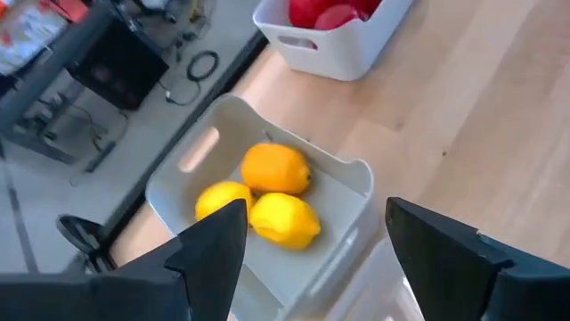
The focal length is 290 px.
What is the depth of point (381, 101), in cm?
31.6
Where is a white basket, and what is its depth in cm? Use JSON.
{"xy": [341, 59], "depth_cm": 31.2}
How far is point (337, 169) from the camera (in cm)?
26.2
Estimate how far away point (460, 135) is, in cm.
26.4
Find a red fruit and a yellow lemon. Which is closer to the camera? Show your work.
Red fruit: pixel (325, 21), depth: about 31.2 cm
Yellow lemon: pixel (283, 218), depth: about 25.3 cm
Comparison: 25.3 < 31.2
Answer: yellow lemon
